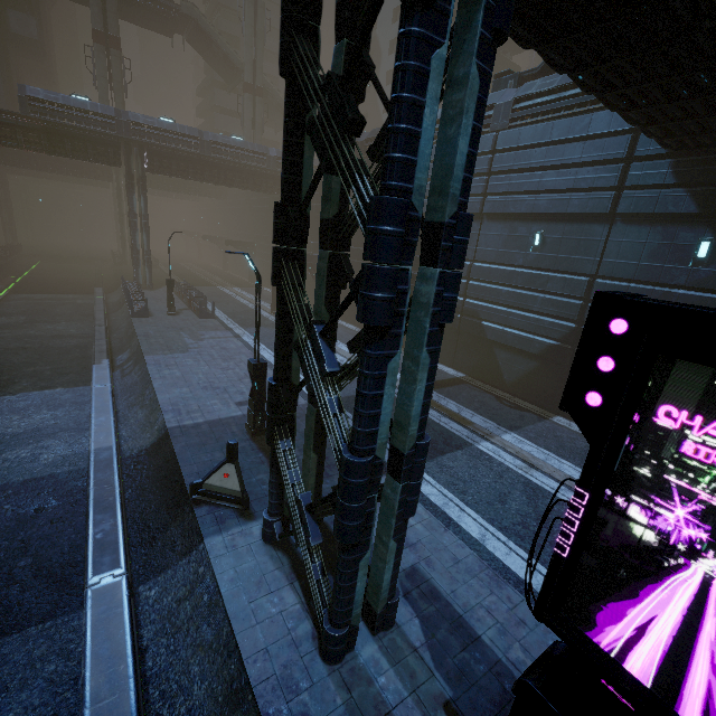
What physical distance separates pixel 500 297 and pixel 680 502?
16035 millimetres

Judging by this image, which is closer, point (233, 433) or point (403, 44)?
point (403, 44)

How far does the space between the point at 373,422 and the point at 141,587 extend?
6.86m

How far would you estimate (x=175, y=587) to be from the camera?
725 cm

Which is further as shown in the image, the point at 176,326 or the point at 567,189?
the point at 176,326

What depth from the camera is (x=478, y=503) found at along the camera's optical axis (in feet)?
31.3

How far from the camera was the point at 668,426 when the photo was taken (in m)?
2.68

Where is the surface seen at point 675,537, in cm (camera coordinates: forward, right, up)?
(270, 239, -136)

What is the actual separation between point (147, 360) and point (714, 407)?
737 inches

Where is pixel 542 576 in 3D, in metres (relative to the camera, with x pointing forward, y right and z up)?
(7.55, 3.88, -4.62)

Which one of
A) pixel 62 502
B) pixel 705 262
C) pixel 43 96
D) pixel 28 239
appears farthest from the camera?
pixel 28 239

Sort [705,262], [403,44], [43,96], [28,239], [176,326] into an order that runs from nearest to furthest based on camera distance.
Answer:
[403,44] < [705,262] < [176,326] < [43,96] < [28,239]

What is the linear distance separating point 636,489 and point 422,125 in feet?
12.2

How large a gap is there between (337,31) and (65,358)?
67.3ft

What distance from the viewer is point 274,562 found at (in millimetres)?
7180

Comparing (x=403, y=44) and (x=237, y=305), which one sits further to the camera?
(x=237, y=305)

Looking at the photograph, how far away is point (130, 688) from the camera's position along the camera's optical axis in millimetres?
5289

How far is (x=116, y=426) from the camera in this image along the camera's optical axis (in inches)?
503

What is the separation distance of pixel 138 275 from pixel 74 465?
2630 cm

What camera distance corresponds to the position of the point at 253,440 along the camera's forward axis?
1128 centimetres

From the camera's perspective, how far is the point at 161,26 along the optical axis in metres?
38.9

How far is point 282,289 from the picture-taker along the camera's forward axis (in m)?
5.97

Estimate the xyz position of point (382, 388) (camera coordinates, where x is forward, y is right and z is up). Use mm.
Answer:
(4277, 287, -368)
